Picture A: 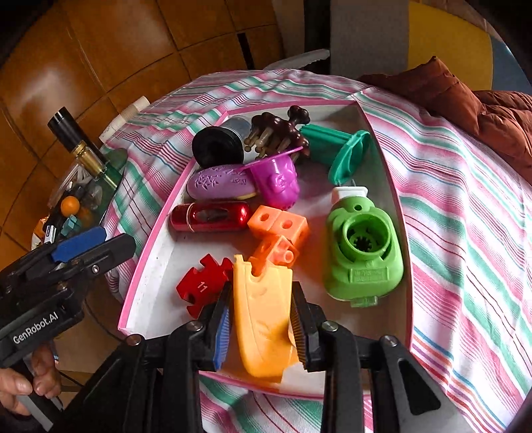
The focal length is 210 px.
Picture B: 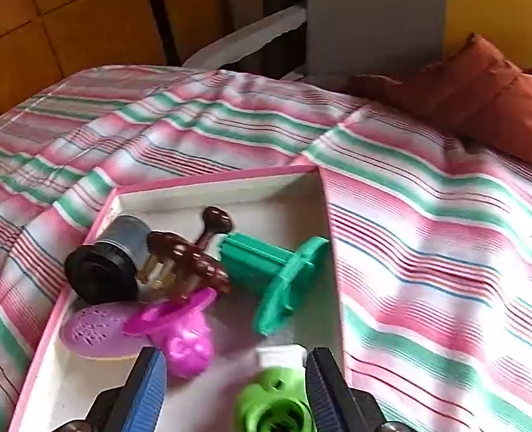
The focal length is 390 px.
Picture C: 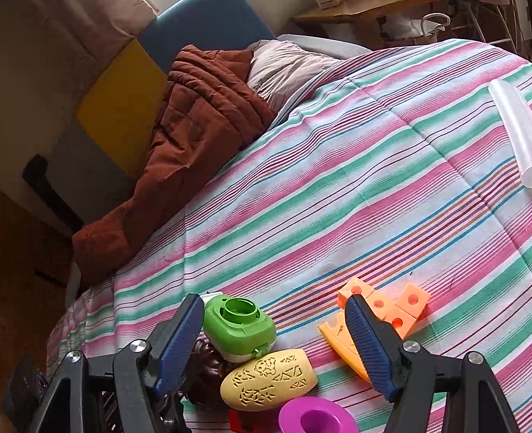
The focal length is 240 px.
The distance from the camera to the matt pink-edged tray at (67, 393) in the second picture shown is 0.214 meters.
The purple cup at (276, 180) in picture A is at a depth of 0.143 meters.
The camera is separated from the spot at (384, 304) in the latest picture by 0.146 meters.
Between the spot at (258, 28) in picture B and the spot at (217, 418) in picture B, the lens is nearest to the spot at (217, 418) in picture B.
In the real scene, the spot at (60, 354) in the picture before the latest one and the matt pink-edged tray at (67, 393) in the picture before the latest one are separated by 0.030 meters, point to point.
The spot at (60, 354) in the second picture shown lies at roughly 0.230 meters from the camera.
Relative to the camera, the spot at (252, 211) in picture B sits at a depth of 0.326 meters.
